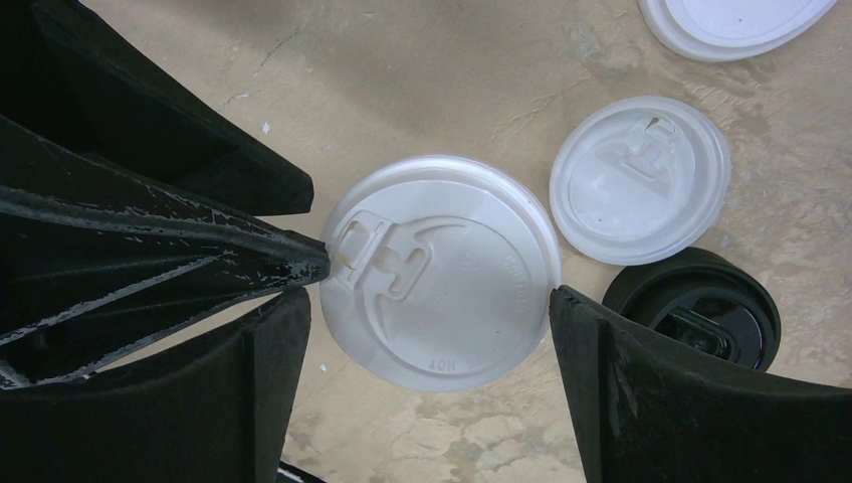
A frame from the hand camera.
Q1. If a robot cleared objects in order of distance from the camera, farthest first, would the white lid near (439, 235) be cleared before the black lid near (687, 296)? Format: JSON
A1. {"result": "no"}

Q2. Suppose the image is mirrored across its horizontal midline. Is the black lid near (687, 296) then left or right of centre? Format: JSON
A2. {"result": "right"}

Q3. Looking from the camera, on which side of the white lid near (439, 235) would you find the black lid near (687, 296), right or left? Format: JSON
A3. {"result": "right"}

